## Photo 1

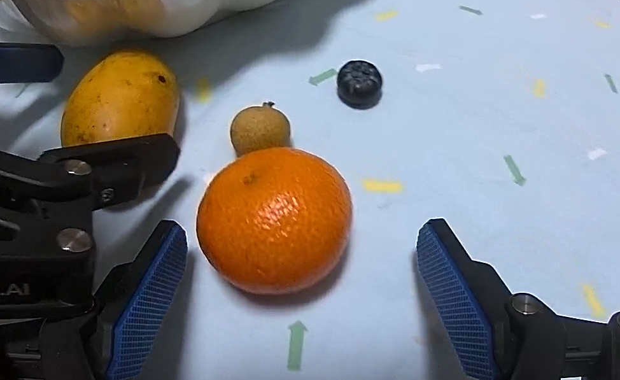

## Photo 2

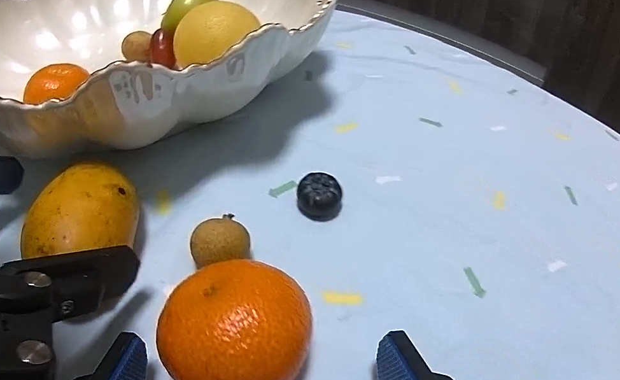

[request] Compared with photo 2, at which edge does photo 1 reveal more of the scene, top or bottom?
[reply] bottom
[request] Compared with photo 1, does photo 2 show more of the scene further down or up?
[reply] up
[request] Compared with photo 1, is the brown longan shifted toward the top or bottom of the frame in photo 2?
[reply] bottom
